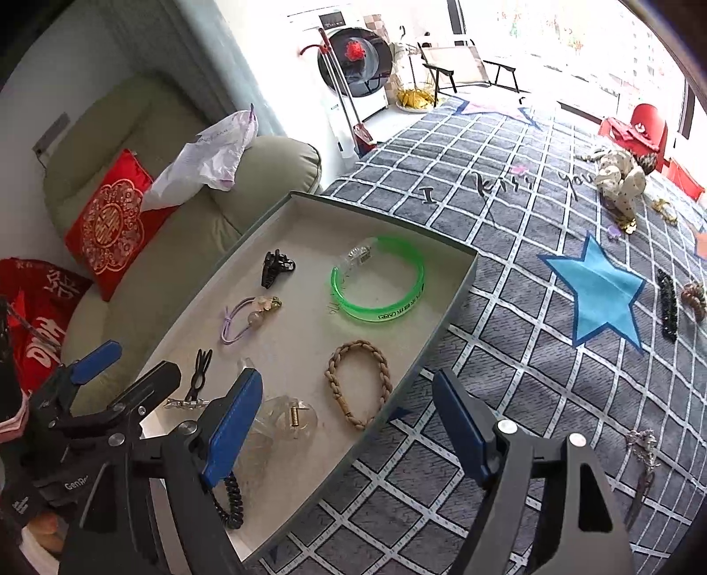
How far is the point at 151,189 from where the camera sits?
56.9cm

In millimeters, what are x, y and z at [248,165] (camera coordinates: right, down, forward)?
(-209, -293, 502)

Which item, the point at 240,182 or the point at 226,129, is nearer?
the point at 240,182

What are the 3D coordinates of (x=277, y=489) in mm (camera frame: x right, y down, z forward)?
(-50, 137, 160)

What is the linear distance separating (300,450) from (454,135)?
0.425m

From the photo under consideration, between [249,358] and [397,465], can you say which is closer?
[397,465]

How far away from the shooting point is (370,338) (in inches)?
7.91

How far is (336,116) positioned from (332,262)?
1.333m

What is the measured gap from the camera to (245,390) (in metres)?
0.093

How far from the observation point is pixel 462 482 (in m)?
0.134

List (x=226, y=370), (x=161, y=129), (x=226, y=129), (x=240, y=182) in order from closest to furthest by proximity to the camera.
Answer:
(x=226, y=370) < (x=240, y=182) < (x=226, y=129) < (x=161, y=129)

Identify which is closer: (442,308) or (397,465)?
(397,465)

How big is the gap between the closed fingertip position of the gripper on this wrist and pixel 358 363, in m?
0.065

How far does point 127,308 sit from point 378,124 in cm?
172.3

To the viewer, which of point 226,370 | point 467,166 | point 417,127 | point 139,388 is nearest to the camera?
point 139,388

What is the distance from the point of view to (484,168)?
0.880 ft

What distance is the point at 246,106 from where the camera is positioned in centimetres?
65.7

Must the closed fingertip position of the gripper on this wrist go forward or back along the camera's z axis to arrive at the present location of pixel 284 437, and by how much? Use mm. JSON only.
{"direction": "forward", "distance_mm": 32}

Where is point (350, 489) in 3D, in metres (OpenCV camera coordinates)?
(0.003, 0.125, 0.151)

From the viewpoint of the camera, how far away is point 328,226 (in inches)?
10.35

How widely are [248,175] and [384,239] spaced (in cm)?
41.6

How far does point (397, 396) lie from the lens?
153 mm

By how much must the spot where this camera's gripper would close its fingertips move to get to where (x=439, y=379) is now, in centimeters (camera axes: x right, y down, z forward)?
(3.6, -0.6, -2.9)

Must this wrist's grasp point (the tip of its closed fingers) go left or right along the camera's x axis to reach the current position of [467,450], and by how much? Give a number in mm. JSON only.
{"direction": "right", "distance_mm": 38}

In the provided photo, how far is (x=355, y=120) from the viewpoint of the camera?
1.109 metres

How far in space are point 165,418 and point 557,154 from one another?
587mm

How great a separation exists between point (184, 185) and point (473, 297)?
2.122 feet
